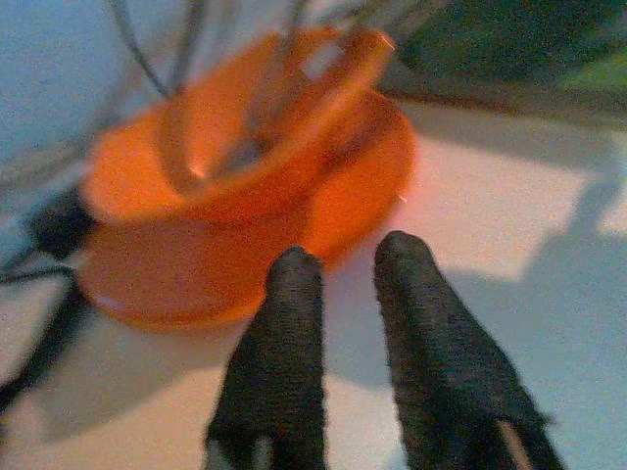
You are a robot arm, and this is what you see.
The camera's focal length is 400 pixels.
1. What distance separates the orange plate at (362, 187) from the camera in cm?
Approximately 22.2 cm.
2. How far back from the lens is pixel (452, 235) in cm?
Approximately 18.3 cm.
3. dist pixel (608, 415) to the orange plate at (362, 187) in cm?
Approximately 14.5 cm.
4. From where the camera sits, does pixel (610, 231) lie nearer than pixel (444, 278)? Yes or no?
No.
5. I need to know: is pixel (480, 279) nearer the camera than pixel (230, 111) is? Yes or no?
Yes.
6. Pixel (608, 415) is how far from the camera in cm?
Approximately 11.6 cm.
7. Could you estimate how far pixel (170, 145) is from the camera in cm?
Approximately 28.0 cm.
